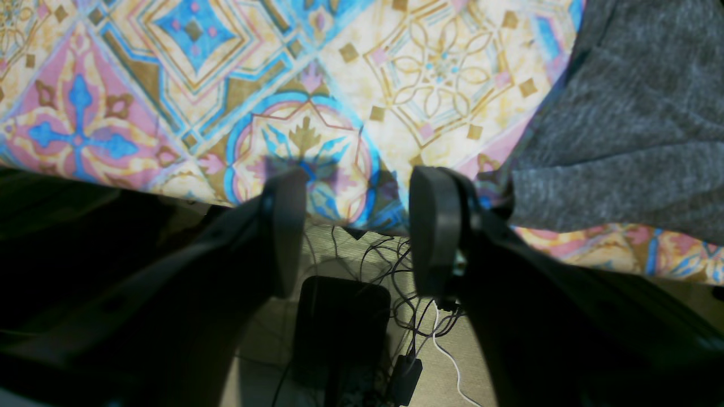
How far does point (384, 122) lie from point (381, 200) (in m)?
0.043

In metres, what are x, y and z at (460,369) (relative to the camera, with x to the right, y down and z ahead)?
(0.351, 0.624, 1.163)

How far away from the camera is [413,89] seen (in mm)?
160

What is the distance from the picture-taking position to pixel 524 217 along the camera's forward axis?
0.143 m

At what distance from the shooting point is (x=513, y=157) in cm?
17.0

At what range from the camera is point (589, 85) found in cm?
15.3

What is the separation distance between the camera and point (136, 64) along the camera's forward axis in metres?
0.160

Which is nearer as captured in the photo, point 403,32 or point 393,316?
point 403,32

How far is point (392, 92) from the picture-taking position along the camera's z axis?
0.528 feet

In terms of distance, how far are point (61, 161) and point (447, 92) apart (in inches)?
8.69

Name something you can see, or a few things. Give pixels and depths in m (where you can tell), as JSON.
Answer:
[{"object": "black box", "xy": [340, 328]}, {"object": "t-shirt", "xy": [640, 124], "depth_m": 0.151}]

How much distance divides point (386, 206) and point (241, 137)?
0.089 m

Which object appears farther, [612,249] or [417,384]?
[417,384]

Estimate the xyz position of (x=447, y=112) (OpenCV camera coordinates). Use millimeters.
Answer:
(42, -50, 162)

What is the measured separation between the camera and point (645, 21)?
0.456ft

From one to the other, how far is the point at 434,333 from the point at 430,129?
1.099 metres

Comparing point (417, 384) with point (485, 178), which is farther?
point (417, 384)

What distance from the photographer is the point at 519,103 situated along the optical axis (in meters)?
0.161
